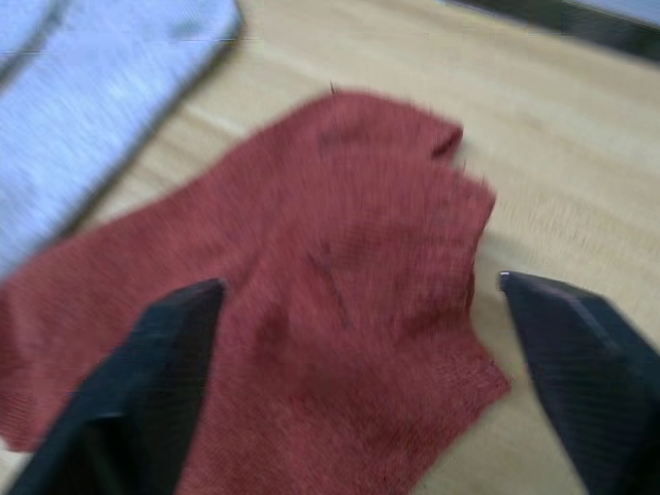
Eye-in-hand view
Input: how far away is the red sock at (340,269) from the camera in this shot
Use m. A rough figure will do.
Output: That's 0.13 metres.
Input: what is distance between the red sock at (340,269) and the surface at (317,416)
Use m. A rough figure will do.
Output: approx 0.05 metres
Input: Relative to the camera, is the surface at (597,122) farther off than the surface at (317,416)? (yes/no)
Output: Yes
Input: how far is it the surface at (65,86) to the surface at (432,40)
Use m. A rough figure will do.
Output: Looks like 0.18 metres.
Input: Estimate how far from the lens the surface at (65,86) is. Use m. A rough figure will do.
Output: 0.19 metres, roughly.
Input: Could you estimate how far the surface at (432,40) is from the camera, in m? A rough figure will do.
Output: Roughly 0.18 metres.
